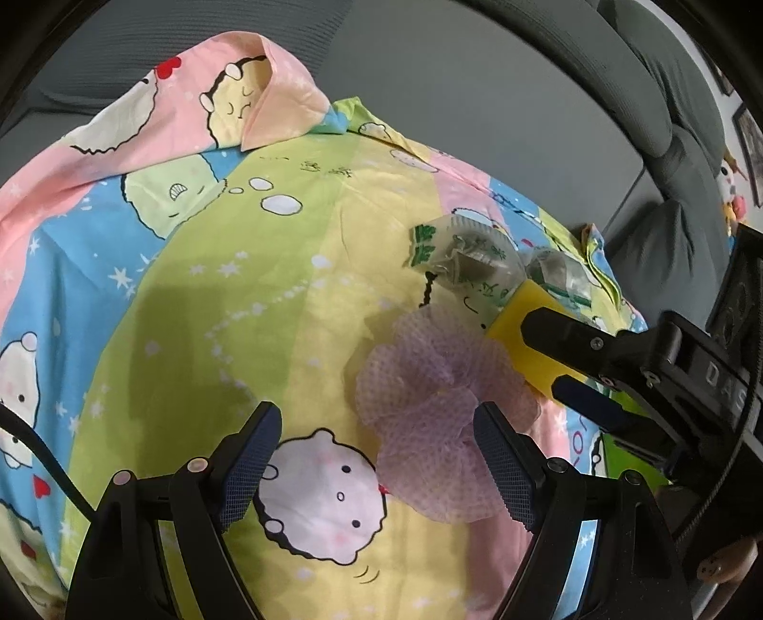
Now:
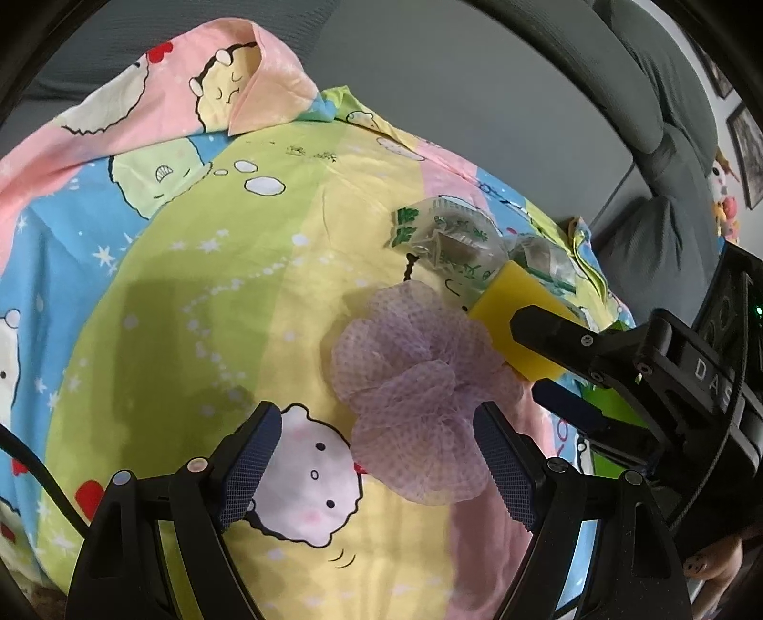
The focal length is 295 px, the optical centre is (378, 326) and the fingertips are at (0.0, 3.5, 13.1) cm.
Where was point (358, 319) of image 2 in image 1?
[382, 345]
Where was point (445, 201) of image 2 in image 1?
[462, 217]
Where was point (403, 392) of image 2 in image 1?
[427, 417]
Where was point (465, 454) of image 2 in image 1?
[486, 474]
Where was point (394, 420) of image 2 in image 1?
[419, 445]
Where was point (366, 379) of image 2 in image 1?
[392, 406]
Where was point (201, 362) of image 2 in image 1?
[225, 388]
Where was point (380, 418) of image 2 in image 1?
[405, 443]
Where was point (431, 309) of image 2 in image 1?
[454, 334]
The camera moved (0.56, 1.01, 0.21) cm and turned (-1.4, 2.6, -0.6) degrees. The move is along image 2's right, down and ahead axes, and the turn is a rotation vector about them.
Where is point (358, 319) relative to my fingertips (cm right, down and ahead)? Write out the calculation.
In image 1: (382, 345)
Lens distortion: small
With the camera's turn undone = (382, 345) rotated by (1.4, -2.6, 0.6) degrees = (368, 338)
Shift in y = 338 - 319 = 19 px
Pixels from centre = 338 - 326 = 12 px
Depth = (focal length * move down - pixels from centre * move ahead) / shift = (295 * 1.01 - 12 * 0.21) / 19 = (297.95 - 2.52) / 19 = 295.43 / 19 = 15.5 cm
Right of the camera = (x - centre x) * depth / focal length = (358 - 378) * 15.5 / 295 = -1.1 cm
Down from the camera = (y - centre y) * depth / focal length = (319 - 326) * 15.5 / 295 = -0.4 cm
From the fingertips = (right, down, depth) - fingertips = (-1.1, -0.4, 15.5) - (0.0, 3.5, 13.1) = (-1.1, -3.9, 2.4) cm
Between the fingers? no
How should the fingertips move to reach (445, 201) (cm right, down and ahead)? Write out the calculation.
In image 1: (462, 217)
Lens distortion: too large to triangulate
Depth by eye: about 23.8 cm
Right of the camera: about 5.8 cm
Down from the camera: about -11.1 cm
From the fingertips = (right, down, depth) - fingertips = (5.8, -11.1, 23.8) - (0.0, 3.5, 13.1) = (5.8, -14.6, 10.7) cm
Between the fingers? no
